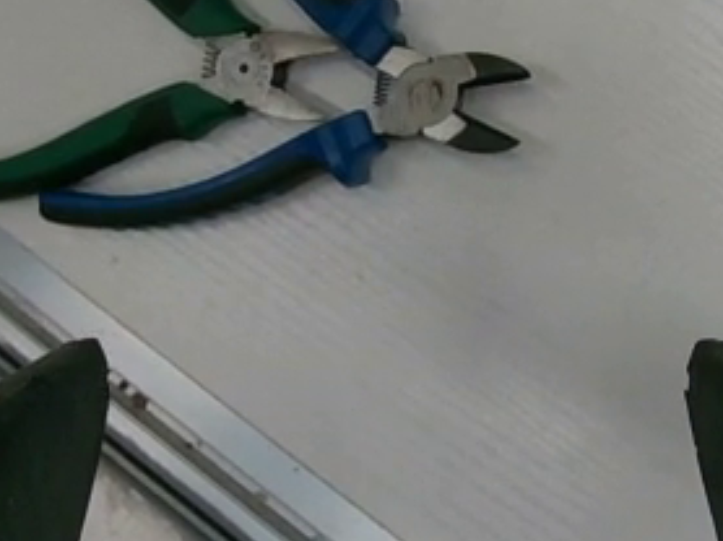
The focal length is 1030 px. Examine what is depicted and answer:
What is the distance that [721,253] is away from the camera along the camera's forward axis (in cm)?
27.3

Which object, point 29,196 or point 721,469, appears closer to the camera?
point 721,469

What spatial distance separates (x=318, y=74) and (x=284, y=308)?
70mm

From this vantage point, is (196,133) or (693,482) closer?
(693,482)

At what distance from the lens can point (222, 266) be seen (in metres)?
0.312

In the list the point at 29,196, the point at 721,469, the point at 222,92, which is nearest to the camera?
the point at 721,469

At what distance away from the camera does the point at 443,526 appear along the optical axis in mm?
298

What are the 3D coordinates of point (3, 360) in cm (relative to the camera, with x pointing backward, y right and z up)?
(-33.6, -11.5, -2.8)

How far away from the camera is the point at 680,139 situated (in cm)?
27.4

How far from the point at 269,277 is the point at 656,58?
12.8 centimetres

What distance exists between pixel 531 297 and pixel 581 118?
5.2cm

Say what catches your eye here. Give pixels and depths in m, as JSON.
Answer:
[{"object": "metal rail", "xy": [263, 500], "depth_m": 0.316}]

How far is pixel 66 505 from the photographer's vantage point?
136 millimetres

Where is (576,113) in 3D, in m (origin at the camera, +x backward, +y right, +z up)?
(-0.281, 0.060, 0.044)

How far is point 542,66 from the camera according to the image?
0.283m

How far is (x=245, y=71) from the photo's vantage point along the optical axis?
29.5 cm

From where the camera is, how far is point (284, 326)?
308mm

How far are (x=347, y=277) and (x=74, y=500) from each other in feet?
0.555
